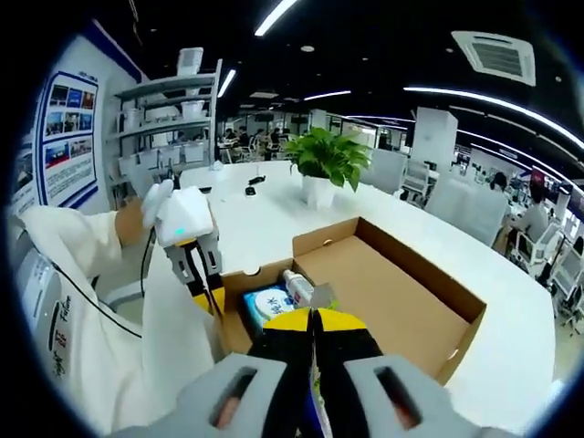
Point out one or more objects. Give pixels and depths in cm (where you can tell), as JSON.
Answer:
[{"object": "lid", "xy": [401, 306], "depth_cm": 23.4}, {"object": "pouch", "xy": [316, 401]}]

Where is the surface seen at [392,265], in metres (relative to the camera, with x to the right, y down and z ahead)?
(0.150, 0.076, 0.311)

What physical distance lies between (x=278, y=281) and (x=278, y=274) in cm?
1.6

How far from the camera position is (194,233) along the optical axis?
0.182 meters

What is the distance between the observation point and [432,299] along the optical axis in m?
0.237

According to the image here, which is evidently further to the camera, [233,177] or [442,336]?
[233,177]

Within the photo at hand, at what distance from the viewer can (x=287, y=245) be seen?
1.747ft

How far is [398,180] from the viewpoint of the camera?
5.531 feet

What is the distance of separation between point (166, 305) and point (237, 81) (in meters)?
5.036

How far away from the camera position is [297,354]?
0.061 m

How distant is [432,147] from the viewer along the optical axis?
4082mm

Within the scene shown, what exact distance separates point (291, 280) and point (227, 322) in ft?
0.473

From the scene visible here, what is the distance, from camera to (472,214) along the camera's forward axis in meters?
0.723

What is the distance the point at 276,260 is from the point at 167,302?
28.4cm

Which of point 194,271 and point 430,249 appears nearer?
point 194,271

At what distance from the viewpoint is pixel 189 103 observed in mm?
1676

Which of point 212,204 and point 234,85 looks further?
point 234,85

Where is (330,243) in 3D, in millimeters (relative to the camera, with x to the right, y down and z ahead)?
(44, 41, 369)
